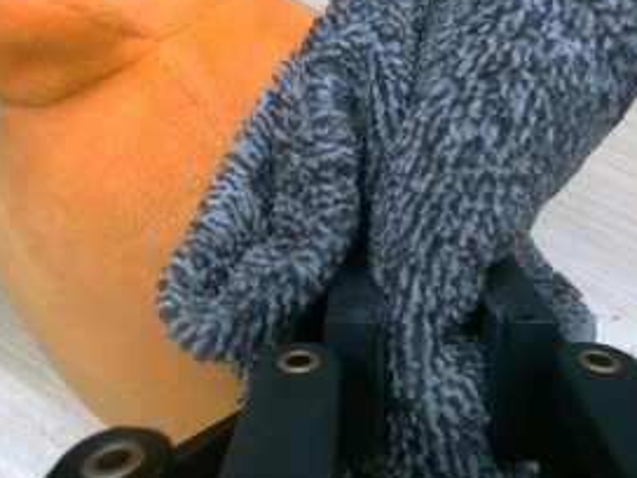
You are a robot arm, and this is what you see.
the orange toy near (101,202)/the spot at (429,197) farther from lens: orange toy near (101,202)
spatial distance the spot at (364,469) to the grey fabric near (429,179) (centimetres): 4.7
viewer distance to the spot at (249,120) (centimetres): 9.3
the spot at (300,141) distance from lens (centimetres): 8.9
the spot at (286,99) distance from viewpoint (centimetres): 9.2
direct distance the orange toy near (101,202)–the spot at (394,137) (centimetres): 7.1
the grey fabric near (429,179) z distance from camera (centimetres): 8.0
